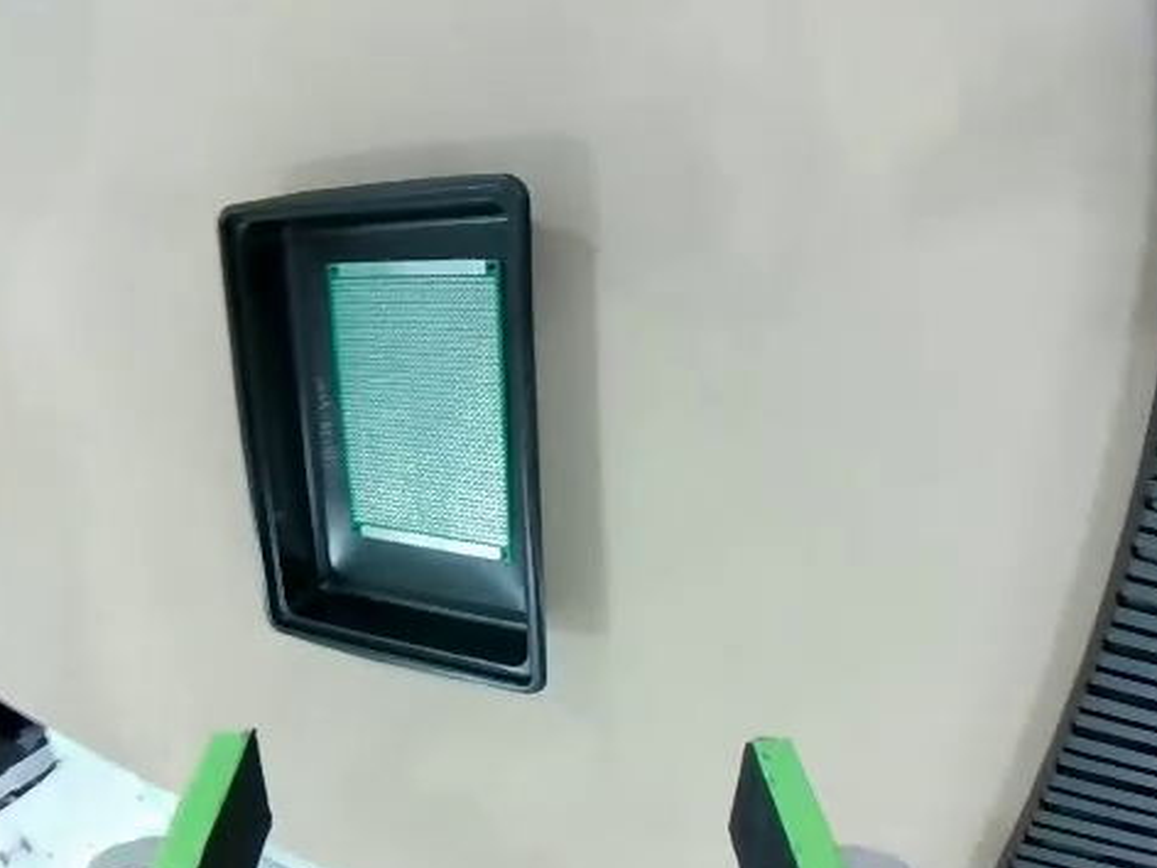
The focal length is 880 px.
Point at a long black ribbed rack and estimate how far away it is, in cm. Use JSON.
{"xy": [1143, 844], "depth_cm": 23.2}
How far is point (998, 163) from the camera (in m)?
0.218
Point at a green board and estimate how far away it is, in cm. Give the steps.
Pixel: (415, 322)
Endpoints: (413, 260), (424, 544)
Size in pixels = sqrt((424 - 413)^2 + (544 - 260)^2) = 284 px
Actual size: about 11.8 cm
Depth = focal length * actual size / size in pixels = 880 * 11.8 / 284 = 36.6 cm
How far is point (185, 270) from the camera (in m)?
0.391
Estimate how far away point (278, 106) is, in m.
0.336
